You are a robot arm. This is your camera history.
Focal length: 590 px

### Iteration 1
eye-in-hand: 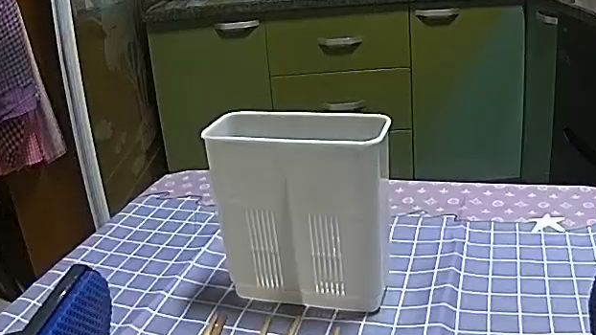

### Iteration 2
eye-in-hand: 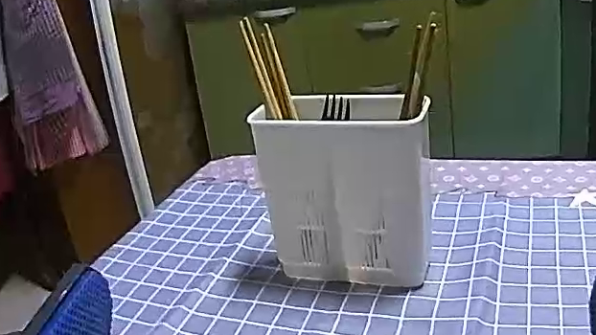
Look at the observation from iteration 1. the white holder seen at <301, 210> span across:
14.3 centimeters.
